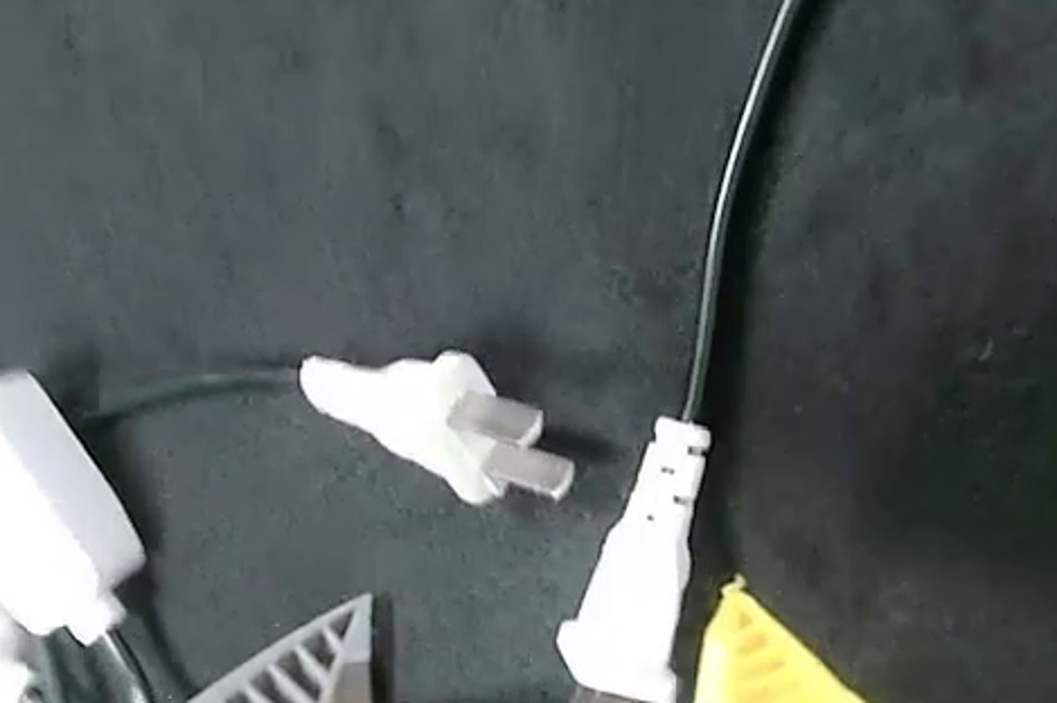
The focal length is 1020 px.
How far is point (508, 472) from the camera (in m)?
0.144
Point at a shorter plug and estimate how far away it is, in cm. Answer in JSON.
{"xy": [618, 645], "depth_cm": 13.4}
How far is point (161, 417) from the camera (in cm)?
19.1
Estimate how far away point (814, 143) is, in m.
0.131
